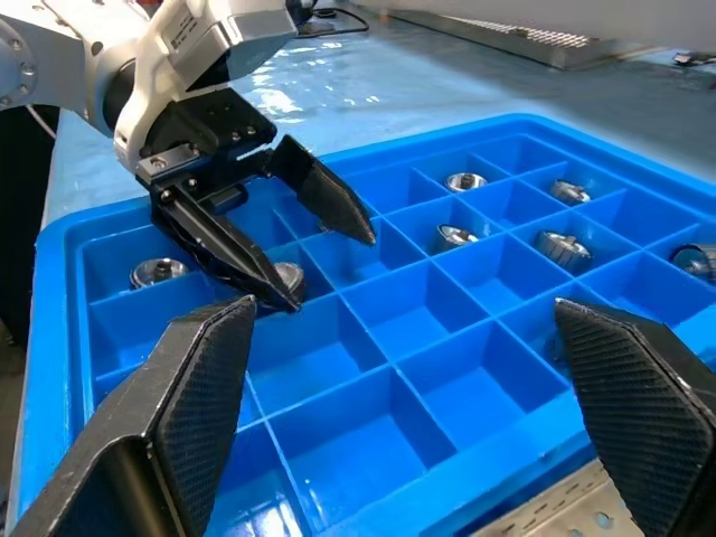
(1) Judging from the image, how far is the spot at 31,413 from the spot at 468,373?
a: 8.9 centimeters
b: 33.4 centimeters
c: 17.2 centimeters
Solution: c
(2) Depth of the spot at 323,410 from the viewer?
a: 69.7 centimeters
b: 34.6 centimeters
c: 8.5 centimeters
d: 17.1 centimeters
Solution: d
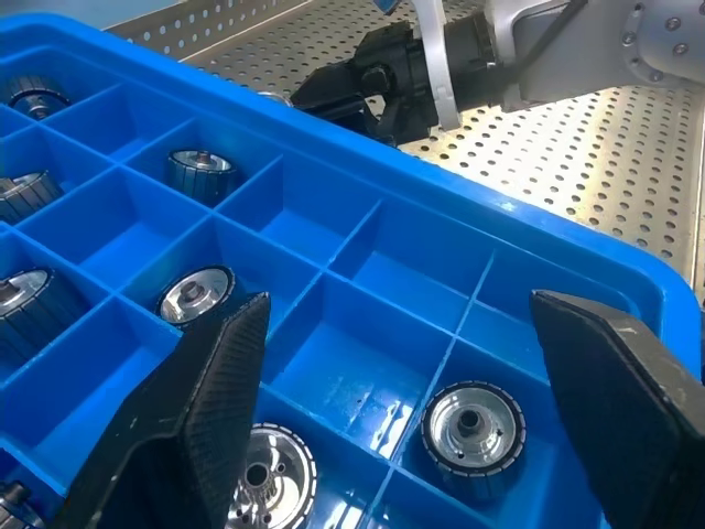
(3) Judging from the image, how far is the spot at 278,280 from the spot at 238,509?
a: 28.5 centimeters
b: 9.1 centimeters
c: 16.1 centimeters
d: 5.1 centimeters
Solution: b
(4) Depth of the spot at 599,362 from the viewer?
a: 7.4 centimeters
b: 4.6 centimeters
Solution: a
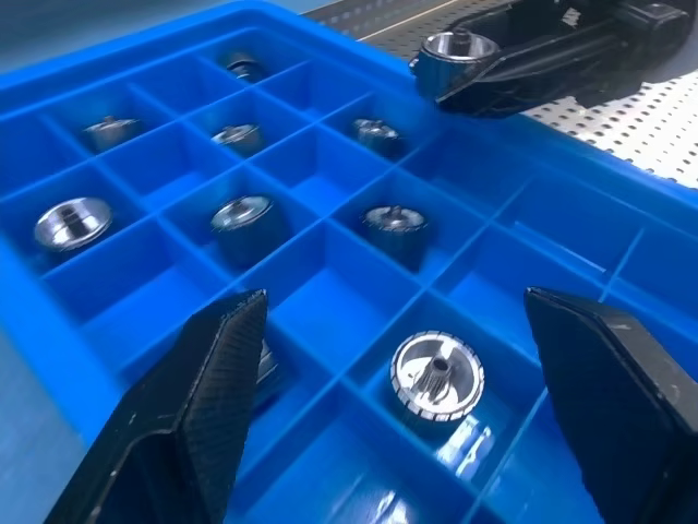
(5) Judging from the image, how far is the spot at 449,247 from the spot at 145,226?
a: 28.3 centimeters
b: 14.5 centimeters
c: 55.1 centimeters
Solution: b
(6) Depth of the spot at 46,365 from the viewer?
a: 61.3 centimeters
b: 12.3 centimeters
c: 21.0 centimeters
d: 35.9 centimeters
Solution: b
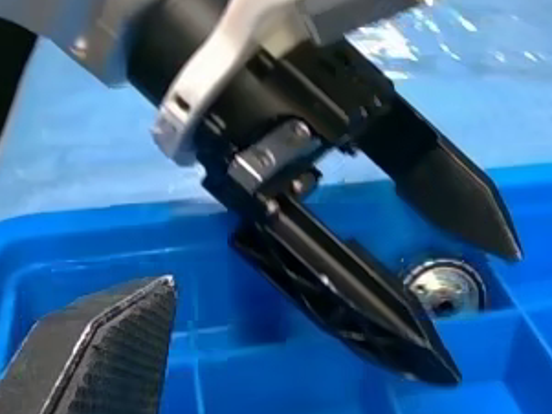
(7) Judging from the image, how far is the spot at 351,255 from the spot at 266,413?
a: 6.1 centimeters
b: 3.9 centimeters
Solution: a
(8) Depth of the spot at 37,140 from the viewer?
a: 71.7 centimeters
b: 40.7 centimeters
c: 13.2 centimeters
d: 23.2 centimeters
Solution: b
